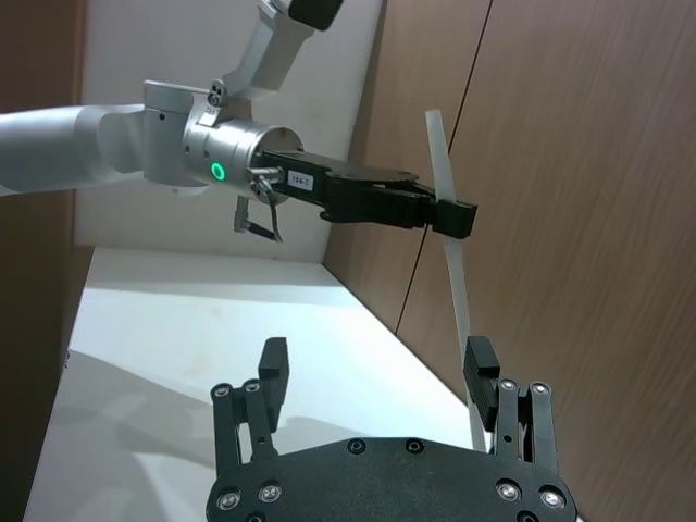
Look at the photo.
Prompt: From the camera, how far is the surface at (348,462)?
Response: 11.3 cm.

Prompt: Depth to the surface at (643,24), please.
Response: 42.4 cm.

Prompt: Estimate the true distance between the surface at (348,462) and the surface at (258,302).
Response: 73.2 cm.

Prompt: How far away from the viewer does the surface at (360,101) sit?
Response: 98.6 cm.

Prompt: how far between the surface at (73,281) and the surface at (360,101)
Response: 76.3 cm.

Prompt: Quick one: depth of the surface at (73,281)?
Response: 94.6 cm.

